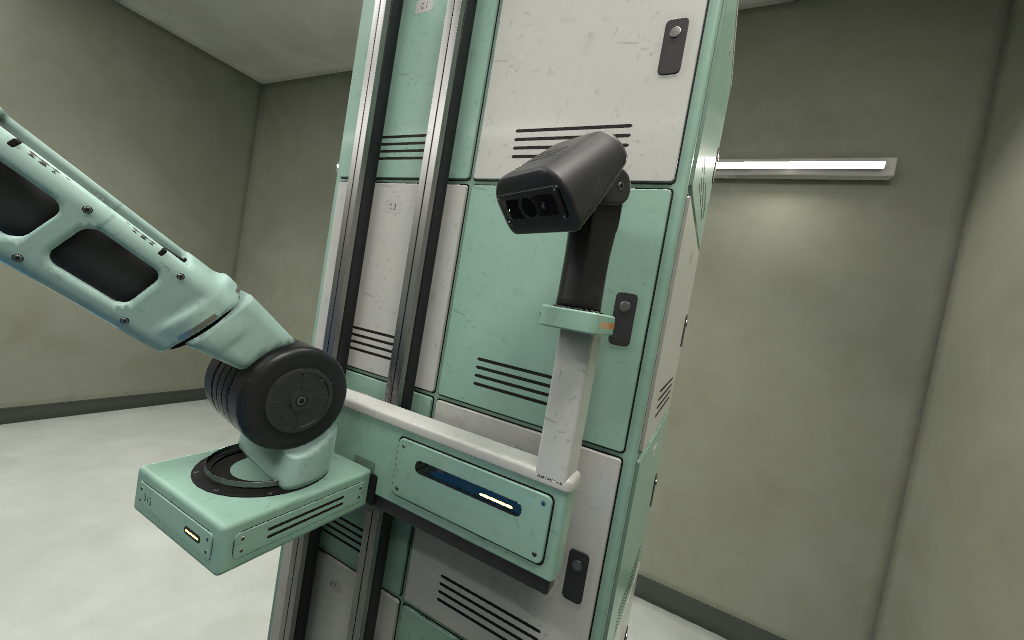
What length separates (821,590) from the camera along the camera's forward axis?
1.557m

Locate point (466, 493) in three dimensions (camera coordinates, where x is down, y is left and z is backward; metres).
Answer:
(0.197, 0.052, -0.452)

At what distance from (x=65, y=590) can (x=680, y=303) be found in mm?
2187

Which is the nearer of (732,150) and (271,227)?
(732,150)

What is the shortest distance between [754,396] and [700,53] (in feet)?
5.326

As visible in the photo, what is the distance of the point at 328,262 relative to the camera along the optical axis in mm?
665

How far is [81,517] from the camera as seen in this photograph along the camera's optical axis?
1.740 meters

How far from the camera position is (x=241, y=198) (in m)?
3.352

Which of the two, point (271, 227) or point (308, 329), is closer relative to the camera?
point (308, 329)

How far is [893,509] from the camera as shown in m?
1.472

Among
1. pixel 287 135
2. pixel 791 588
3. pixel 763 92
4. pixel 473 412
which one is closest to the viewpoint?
pixel 473 412

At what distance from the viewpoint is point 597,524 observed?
449 mm

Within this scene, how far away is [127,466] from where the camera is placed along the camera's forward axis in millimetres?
2186

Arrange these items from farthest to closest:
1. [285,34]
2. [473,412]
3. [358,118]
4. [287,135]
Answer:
1. [287,135]
2. [285,34]
3. [358,118]
4. [473,412]

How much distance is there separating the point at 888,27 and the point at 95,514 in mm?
3873

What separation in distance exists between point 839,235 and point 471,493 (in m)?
1.832

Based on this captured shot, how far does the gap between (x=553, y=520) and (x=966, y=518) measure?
1.482 meters

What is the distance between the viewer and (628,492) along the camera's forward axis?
441 mm

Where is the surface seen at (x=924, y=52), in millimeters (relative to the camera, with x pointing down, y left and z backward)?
(-998, -1540, -1484)

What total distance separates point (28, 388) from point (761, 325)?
4161 millimetres

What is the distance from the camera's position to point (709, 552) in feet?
5.690

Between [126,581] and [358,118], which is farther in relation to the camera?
[126,581]

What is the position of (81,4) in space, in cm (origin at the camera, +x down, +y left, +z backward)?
(-190.2, 259.5, -239.6)
